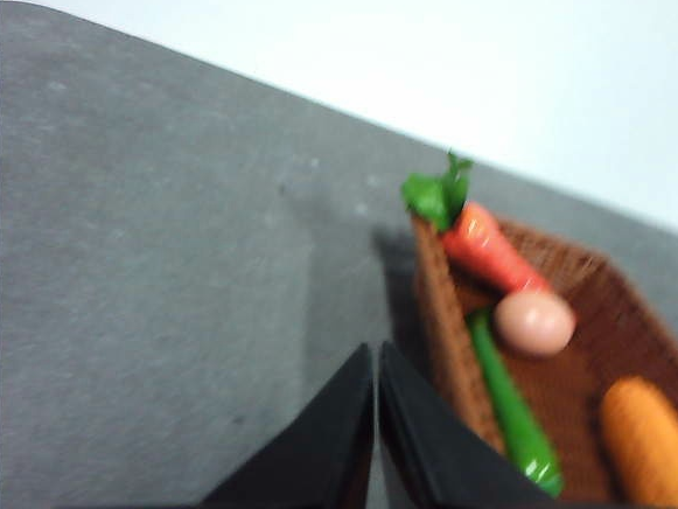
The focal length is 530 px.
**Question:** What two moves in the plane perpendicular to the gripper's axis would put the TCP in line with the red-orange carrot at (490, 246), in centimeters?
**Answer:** right by 8.5 cm / down by 8.0 cm

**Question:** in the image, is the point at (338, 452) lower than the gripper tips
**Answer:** yes

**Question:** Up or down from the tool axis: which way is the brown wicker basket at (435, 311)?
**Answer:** down

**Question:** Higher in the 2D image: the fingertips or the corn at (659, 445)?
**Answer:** the fingertips

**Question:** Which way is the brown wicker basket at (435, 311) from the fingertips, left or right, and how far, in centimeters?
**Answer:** right by 3.3 cm

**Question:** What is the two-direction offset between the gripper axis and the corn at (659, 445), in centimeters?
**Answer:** right by 15.7 cm / down by 14.6 cm

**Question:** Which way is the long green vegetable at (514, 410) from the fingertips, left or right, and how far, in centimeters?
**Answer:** right by 7.1 cm

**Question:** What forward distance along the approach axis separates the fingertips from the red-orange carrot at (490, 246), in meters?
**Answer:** ~0.263 m

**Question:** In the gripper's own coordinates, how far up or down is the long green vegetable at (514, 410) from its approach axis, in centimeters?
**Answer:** down by 11.7 cm

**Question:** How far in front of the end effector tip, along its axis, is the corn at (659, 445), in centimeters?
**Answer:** ~13.2 cm

